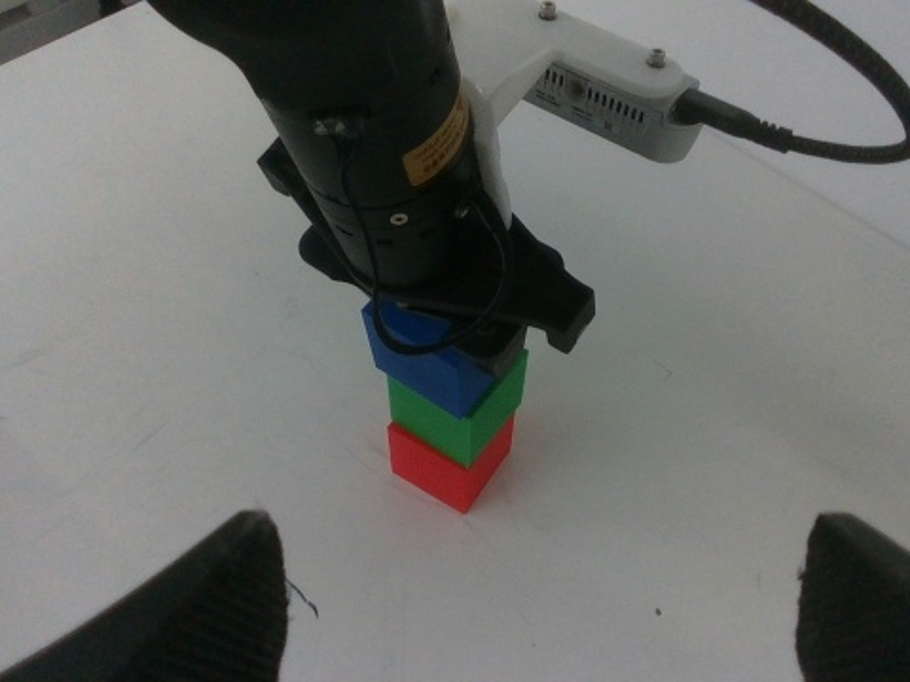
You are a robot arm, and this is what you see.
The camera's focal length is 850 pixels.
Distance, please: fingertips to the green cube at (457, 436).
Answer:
29.7 centimeters
